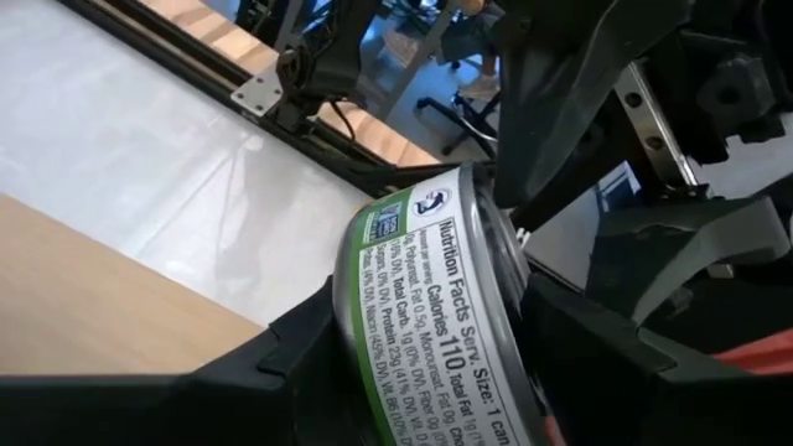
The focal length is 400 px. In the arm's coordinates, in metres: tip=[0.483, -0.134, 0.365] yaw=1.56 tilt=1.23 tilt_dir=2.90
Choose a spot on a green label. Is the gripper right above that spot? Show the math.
Green label: at (421, 323)
Where the gripper would land: (437, 297)
Offset right in the picture ≈ -0.017 m
Offset up in the picture ≈ -0.023 m
Picture right, in the arm's axes = (cos(yaw), sin(yaw)) = (cos(1.56), sin(1.56)) = (0.011, 1.000)
Picture up, in the arm's axes = (-sin(yaw), cos(yaw)) = (-1.000, 0.011)
Move = offset right · picture right + offset up · picture up = -0.017 · (0.011, 1.000) + (-0.023) · (-1.000, 0.011) = (0.023, -0.017) m
Goal = tip + move = (0.483, -0.134) + (0.023, -0.017) = (0.506, -0.151) m
Distance to move = √(0.023² + (-0.017)²) = 0.029 m
Lined up (within 0.02 m)? 0.029 ≥ 0.02, so no
